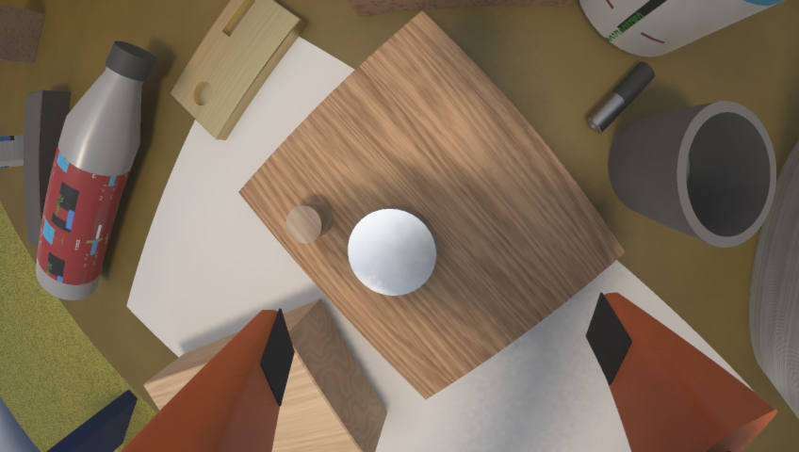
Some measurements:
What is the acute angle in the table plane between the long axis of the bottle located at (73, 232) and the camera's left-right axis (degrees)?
55
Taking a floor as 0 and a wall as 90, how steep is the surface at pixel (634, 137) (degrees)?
89
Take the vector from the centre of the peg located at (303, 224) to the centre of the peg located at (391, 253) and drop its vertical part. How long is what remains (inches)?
1.6
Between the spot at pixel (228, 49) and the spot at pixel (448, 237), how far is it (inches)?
5.9
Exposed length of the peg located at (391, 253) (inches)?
0.5
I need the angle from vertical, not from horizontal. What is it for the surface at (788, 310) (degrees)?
8
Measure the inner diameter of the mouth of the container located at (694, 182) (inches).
1.7
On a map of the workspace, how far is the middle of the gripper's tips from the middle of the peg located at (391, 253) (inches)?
1.1
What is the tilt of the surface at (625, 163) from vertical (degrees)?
2
